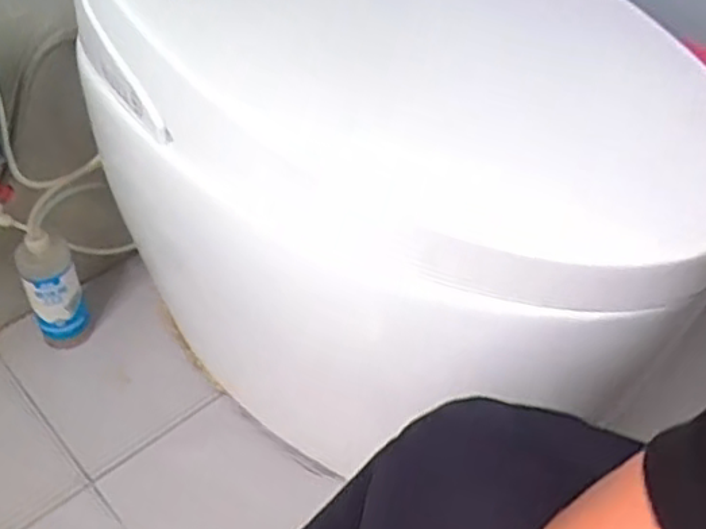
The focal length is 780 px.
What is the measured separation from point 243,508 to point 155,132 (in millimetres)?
418

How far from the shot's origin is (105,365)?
94.2 cm

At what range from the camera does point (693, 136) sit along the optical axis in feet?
2.312

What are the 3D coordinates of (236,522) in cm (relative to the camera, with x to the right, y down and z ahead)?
(-12.4, 27.5, 81.8)

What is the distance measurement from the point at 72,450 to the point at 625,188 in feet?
2.176

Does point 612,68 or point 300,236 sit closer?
point 612,68

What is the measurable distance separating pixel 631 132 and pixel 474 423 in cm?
43.1

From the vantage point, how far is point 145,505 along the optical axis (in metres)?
0.829

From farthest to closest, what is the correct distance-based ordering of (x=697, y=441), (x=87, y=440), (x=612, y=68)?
(x=87, y=440)
(x=612, y=68)
(x=697, y=441)

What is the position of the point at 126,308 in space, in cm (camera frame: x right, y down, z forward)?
(-30.8, 6.0, 103.0)

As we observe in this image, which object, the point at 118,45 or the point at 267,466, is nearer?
the point at 118,45

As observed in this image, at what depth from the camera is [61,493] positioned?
835 mm

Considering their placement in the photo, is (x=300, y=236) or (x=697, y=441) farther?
(x=300, y=236)

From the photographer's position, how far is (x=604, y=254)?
2.920ft

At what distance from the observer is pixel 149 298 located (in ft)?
3.410

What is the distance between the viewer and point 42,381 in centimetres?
91.0

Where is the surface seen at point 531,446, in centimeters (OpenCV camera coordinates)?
(8.1, 8.3, 36.2)

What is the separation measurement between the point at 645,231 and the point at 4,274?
0.748m

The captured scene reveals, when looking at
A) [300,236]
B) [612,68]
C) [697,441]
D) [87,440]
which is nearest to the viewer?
[697,441]

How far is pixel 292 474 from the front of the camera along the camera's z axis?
856 millimetres

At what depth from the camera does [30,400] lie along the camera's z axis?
89.4 centimetres

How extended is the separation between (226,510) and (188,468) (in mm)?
67

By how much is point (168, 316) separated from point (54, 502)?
0.279m
